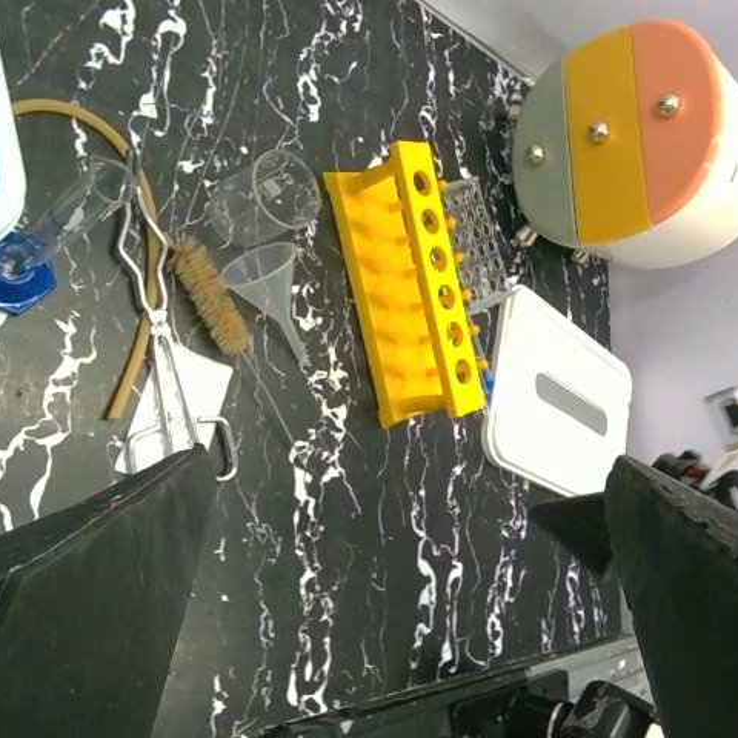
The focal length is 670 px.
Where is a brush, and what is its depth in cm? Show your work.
Location: (192, 265)
Endpoints: (178, 241), (294, 444)
Size in pixels = √((294 - 178)² + (444 - 241)²) = 234 px
Actual size ≈ 17.7 cm
Depth = focal length · actual size / size in pixels = 670 · 17.7 / 234 = 50.7 cm
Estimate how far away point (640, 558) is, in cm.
12.3
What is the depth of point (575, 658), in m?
0.79
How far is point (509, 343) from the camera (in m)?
0.74
